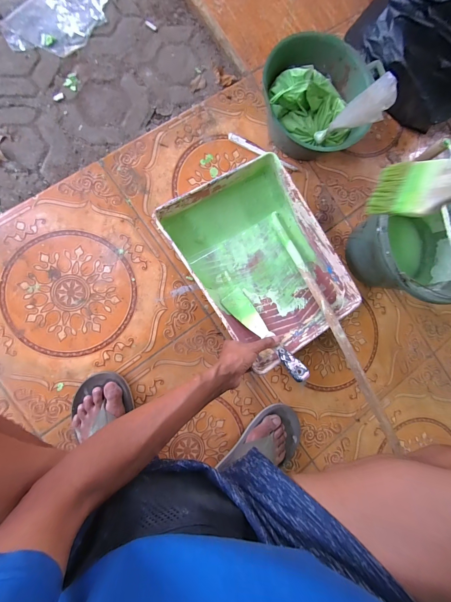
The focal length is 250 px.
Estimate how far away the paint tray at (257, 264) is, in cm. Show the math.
Edge pixels: (210, 180), (311, 342)
True size ≈ 39.3 cm
Apparent size = √((311 − 210)² + (342 − 180)²) = 191 px
Distance = focal length × true size ÷ apparent size = 250 × 39.3 ÷ 191 = 51.4 cm
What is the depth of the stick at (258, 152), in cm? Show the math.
Edge pixels: (227, 135), (297, 170)
True size ≈ 18.4 cm
Apparent size = √((297 − 227)² + (170 − 135)²) = 78 px
Distance = focal length × true size ÷ apparent size = 250 × 18.4 ÷ 78 = 59.0 cm
